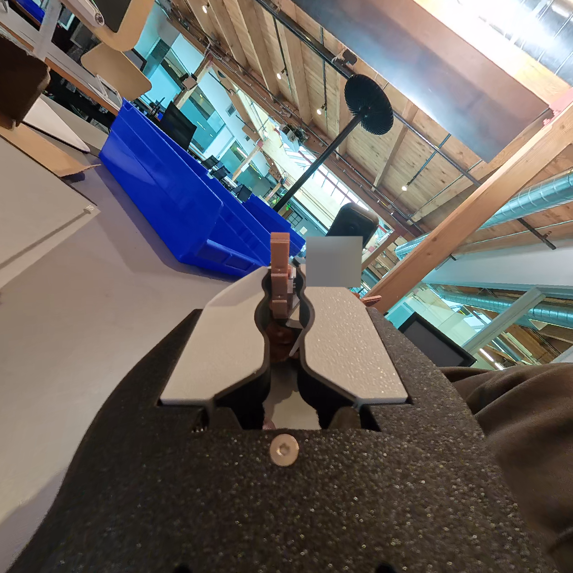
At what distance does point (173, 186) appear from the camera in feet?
1.096

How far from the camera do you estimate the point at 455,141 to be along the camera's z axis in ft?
10.685

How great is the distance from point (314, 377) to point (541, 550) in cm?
27.3

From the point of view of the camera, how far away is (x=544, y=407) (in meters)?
0.252

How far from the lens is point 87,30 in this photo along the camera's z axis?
2262 mm

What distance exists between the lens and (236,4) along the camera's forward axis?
4.056m

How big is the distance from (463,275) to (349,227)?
505.6 cm

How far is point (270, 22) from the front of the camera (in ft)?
13.355

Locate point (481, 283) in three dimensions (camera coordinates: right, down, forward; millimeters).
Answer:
(2919, -51, 3592)

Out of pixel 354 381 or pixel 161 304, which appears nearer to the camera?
pixel 354 381

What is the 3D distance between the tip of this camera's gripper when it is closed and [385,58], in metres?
2.675

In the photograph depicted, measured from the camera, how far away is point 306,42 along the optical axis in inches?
133.39

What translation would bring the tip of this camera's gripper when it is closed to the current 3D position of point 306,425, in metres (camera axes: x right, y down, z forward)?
(0.022, 0.160, 0.116)

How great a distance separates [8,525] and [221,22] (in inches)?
284.38

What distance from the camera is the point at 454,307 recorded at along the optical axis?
4.739 m

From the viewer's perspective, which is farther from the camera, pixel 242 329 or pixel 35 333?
pixel 35 333

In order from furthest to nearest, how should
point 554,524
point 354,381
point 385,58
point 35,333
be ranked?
point 385,58, point 554,524, point 35,333, point 354,381

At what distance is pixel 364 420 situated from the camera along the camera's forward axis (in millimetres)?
62

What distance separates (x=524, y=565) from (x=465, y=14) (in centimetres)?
270.6

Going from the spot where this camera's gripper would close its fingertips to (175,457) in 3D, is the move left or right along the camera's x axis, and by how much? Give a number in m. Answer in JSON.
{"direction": "left", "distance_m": 0.022}

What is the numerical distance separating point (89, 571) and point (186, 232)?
32.6 cm

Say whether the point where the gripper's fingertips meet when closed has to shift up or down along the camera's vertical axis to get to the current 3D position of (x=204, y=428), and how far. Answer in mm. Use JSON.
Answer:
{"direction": "down", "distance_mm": 46}

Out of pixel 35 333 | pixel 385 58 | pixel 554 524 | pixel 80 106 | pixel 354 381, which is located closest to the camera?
pixel 354 381

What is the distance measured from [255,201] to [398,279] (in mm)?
1222

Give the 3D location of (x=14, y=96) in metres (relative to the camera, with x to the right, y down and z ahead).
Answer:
(-0.296, -0.206, 0.261)

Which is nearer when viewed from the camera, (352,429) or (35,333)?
(352,429)

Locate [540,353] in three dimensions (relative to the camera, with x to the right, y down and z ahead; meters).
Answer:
(4.060, 1.066, 3.841)
